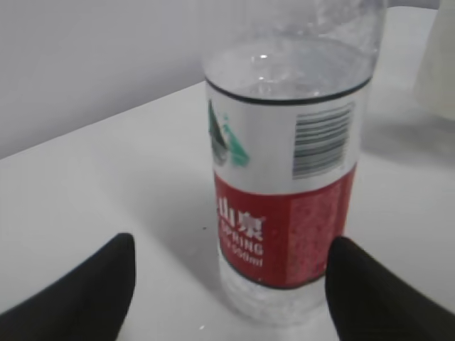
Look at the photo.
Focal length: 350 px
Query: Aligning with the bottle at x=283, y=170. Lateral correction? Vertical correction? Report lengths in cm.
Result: Right by 1.4 cm / up by 3.4 cm.
